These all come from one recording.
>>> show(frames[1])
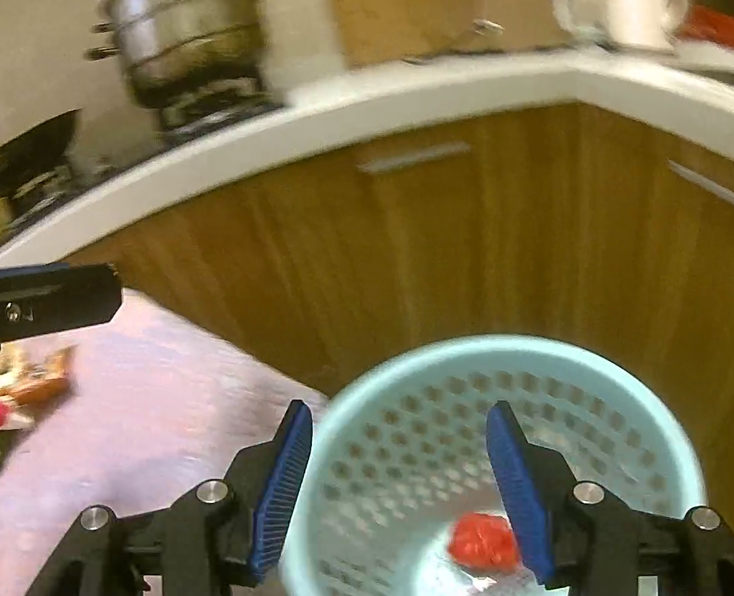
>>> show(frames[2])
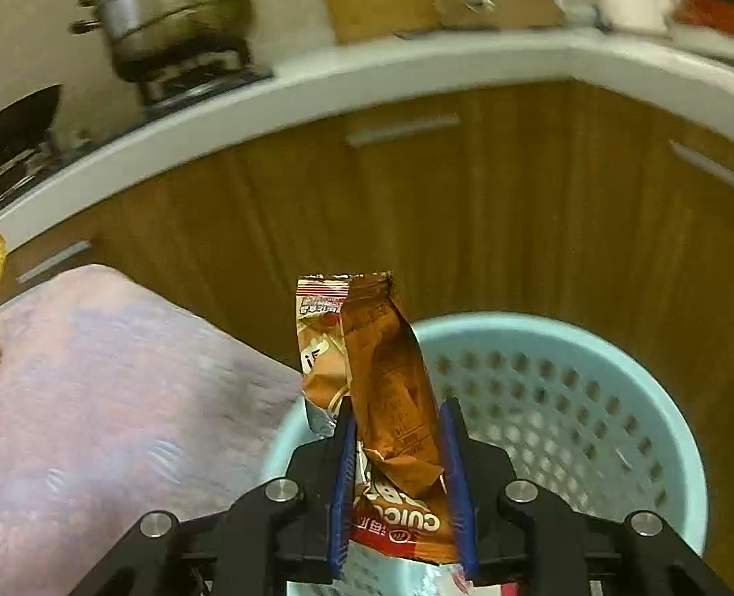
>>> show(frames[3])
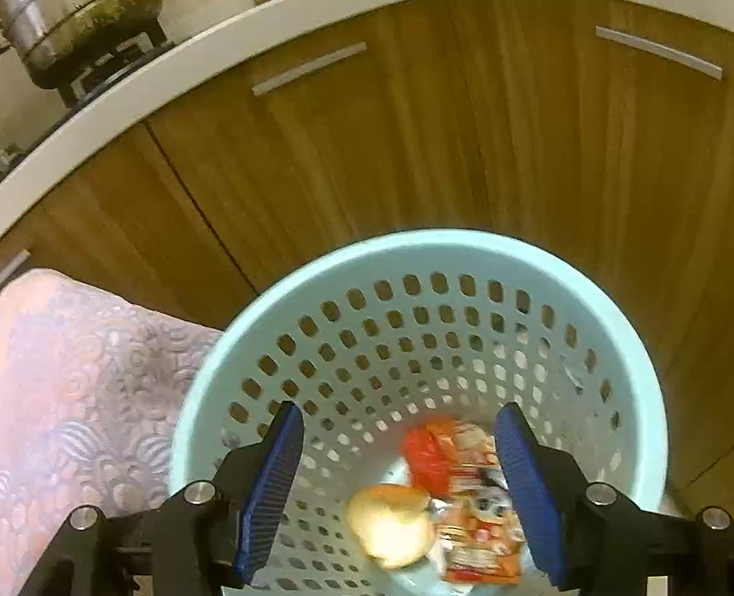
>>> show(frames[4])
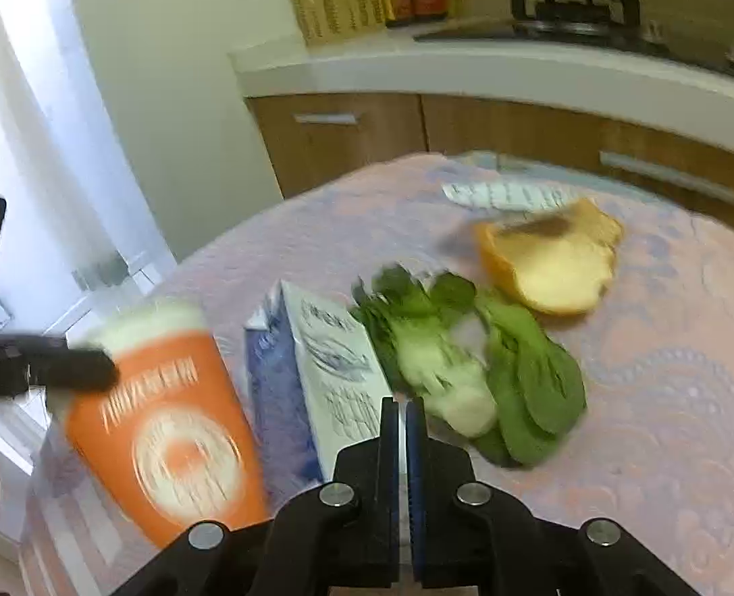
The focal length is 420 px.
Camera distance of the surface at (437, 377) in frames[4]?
17.4 centimeters.
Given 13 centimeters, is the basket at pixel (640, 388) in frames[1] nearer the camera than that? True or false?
False.
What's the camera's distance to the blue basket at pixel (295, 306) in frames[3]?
28.7 centimeters.
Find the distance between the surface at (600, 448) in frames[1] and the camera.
28.2 centimeters.
